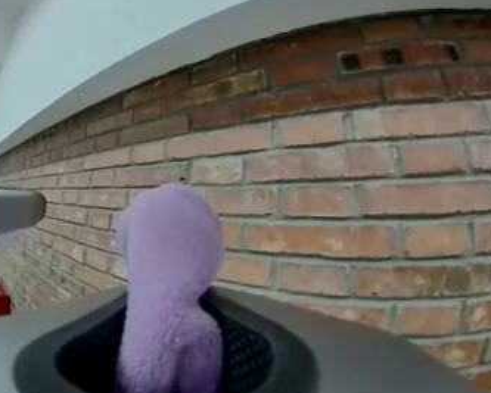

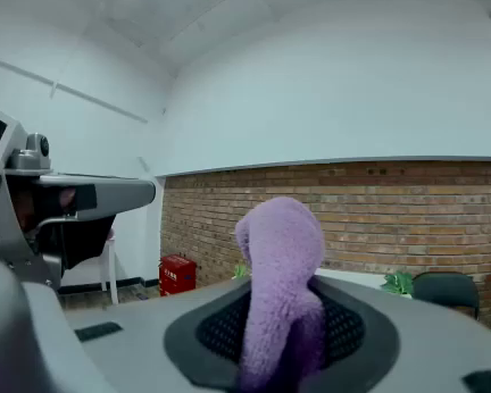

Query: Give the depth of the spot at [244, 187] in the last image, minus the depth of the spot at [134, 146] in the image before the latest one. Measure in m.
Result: 0.917 m.
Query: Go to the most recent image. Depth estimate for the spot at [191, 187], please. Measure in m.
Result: 1.886 m.
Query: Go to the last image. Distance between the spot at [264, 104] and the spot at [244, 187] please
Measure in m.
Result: 0.673 m.
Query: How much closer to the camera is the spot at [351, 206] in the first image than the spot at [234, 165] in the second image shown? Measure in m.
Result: 0.983 m.
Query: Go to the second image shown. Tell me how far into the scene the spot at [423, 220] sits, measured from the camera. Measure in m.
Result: 0.617 m.
